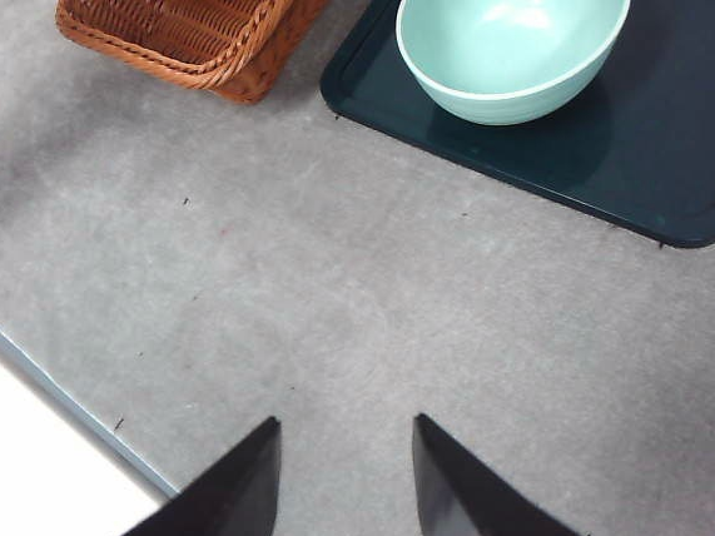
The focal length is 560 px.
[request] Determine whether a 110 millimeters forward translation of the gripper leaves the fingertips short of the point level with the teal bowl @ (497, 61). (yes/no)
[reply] Yes
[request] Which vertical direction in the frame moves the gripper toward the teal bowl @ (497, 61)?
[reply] Up
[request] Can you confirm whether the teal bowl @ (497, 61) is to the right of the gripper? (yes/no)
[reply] Yes
